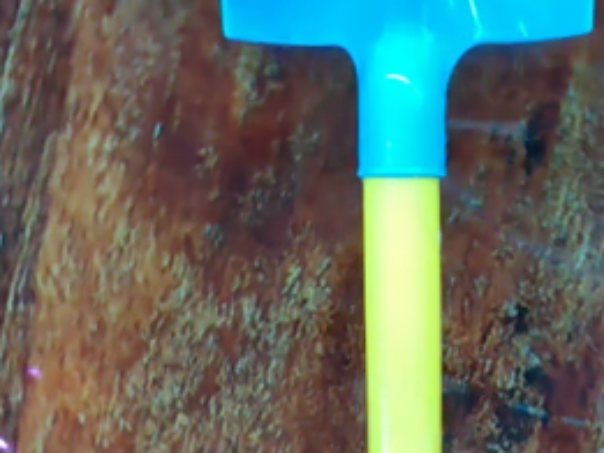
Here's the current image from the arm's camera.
From where the picture was taken, the spot at pixel (227, 167) is about 326 mm away.
The direct distance between the spot at pixel (528, 246) and the spot at pixel (227, 167) works out to 96 mm.
In this image, the depth of the spot at pixel (12, 61) is roughly 330 mm.
In camera coordinates, the spot at pixel (544, 417) has a depth of 322 mm.
The distance from the camera to the spot at pixel (345, 400) is 328 mm.
